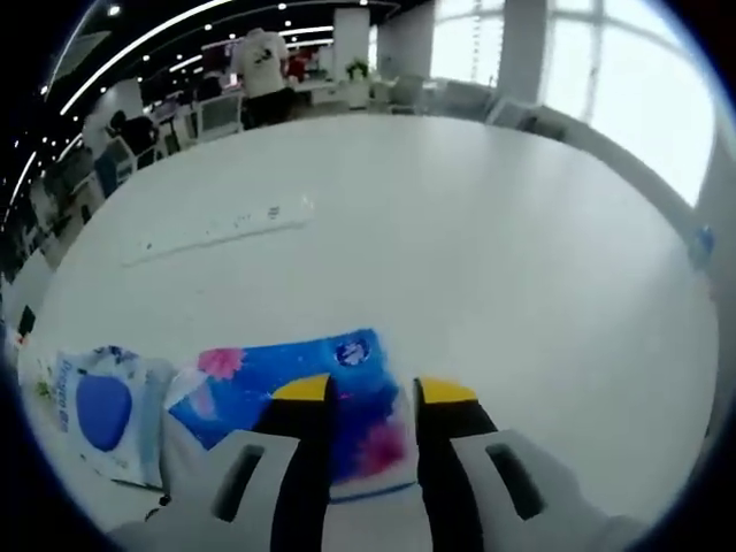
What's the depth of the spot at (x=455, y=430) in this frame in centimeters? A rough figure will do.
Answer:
7 centimetres
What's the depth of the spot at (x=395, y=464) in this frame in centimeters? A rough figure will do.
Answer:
11 centimetres
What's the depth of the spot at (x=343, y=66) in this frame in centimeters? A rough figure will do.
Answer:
362 centimetres
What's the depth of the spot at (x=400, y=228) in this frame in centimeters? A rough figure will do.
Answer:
25 centimetres
